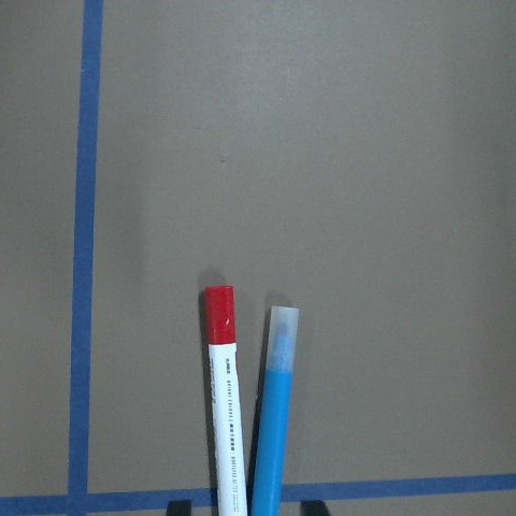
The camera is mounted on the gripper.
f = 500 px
**Question:** Which side of the blue tape grid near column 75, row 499 is the red cap near column 221, row 295 on in the image, left or right?
**Answer:** right

**Question:** Which way does the blue tape grid have to go in the picture to reach the red cap near column 221, row 295? Up or down?
**Answer:** up

**Question:** Is the red cap near column 221, row 295 narrow enough for a 1 inch grip? Answer yes or no.
**Answer:** yes

